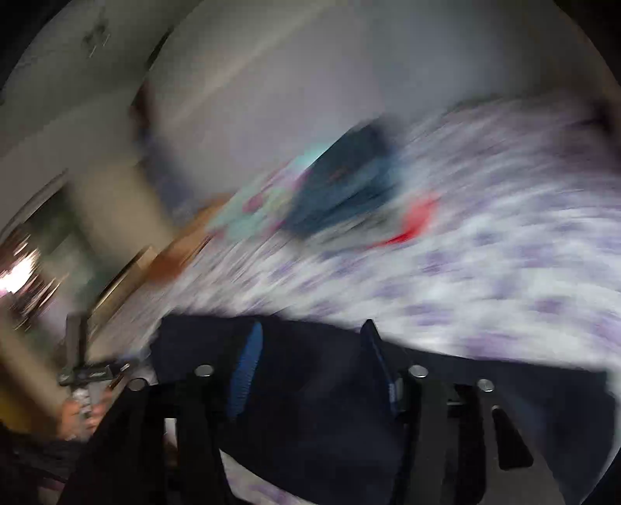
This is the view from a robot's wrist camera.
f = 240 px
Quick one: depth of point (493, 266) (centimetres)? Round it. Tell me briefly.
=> Somewhere near 25 centimeters.
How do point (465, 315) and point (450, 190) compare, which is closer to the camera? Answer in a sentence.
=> It's point (465, 315).
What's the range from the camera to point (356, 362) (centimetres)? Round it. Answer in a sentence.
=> The camera is 24 centimeters from point (356, 362).
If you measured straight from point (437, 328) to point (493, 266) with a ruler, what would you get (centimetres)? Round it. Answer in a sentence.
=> The distance is about 12 centimeters.
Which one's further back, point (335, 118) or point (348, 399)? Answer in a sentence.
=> The more distant is point (335, 118).
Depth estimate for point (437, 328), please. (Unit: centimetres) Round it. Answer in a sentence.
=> It's 23 centimeters away.
